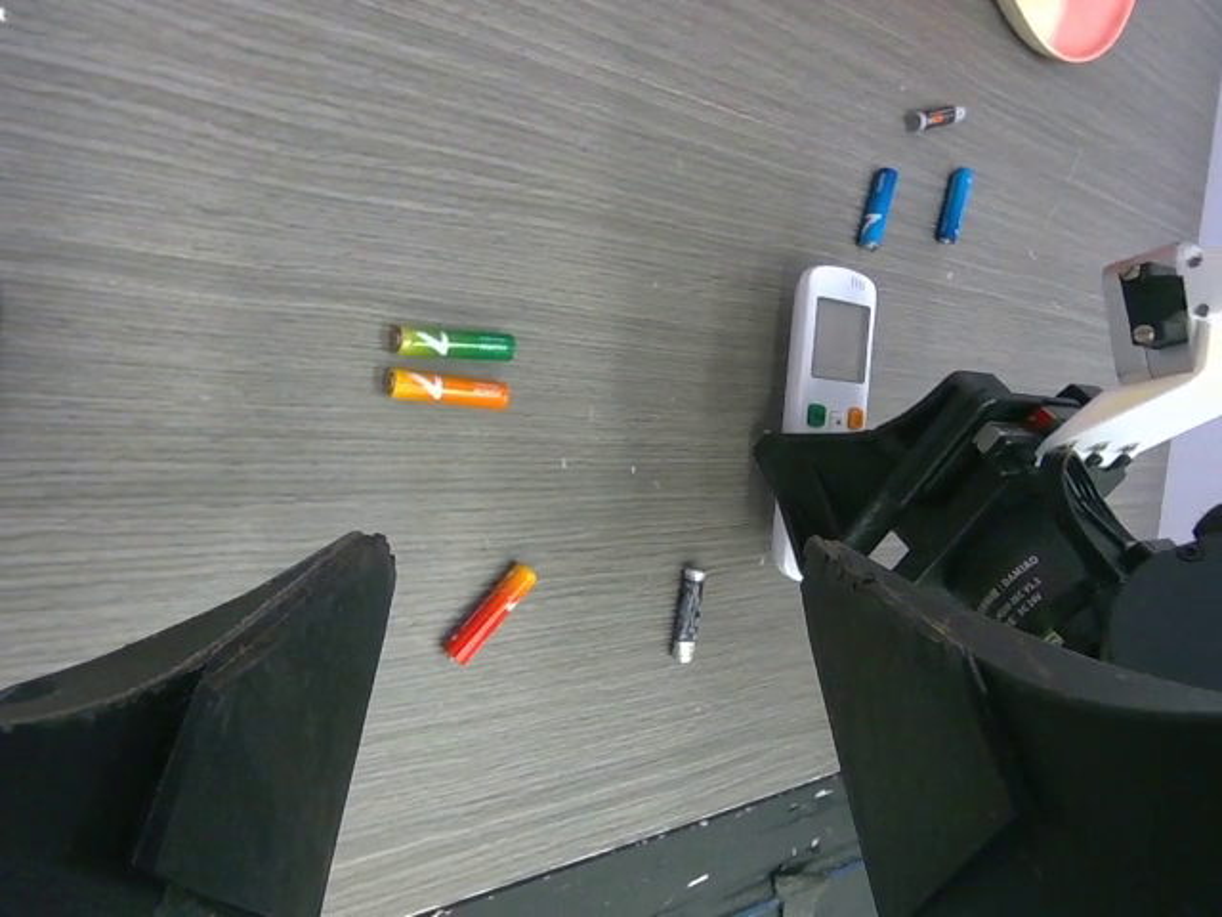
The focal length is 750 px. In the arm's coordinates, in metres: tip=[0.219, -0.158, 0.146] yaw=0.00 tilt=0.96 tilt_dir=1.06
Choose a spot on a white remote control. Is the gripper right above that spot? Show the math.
White remote control: pixel (833, 304)
Spot straight below the gripper: (377, 489)
Gap right in the image ≈ 0.207 m
Gap up in the image ≈ 0.076 m
Image right, in the arm's axes = (cos(yaw), sin(yaw)) = (cos(0.00), sin(0.00)) = (1.000, 0.000)
Image up, in the arm's axes = (-sin(yaw), cos(yaw)) = (0.000, 1.000)
Move = gap right · image right + gap up · image up = 0.207 · (1.000, 0.000) + 0.076 · (0.000, 1.000) = (0.207, 0.076) m
Goal = tip + move = (0.219, -0.158) + (0.207, 0.076) = (0.426, -0.082) m
Length of the move = √(0.207² + 0.076²) = 0.221 m
Lined up (within 0.02 m)? 0.221 ≥ 0.02, so no
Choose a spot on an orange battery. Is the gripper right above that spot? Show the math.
Orange battery: pixel (405, 383)
Spot straight below the gripper: (377, 489)
Gap right in the image ≈ 0.007 m
Gap up in the image ≈ 0.036 m
Image right, in the arm's axes = (cos(yaw), sin(yaw)) = (cos(0.00), sin(0.00)) = (1.000, 0.000)
Image up, in the arm's axes = (-sin(yaw), cos(yaw)) = (0.000, 1.000)
Move = gap right · image right + gap up · image up = 0.007 · (1.000, 0.000) + 0.036 · (0.000, 1.000) = (0.007, 0.036) m
Goal = tip + move = (0.219, -0.158) + (0.007, 0.036) = (0.226, -0.122) m
Length of the move = √(0.007² + 0.036²) = 0.037 m
Lined up (within 0.02 m)? 0.037 ≥ 0.02, so no
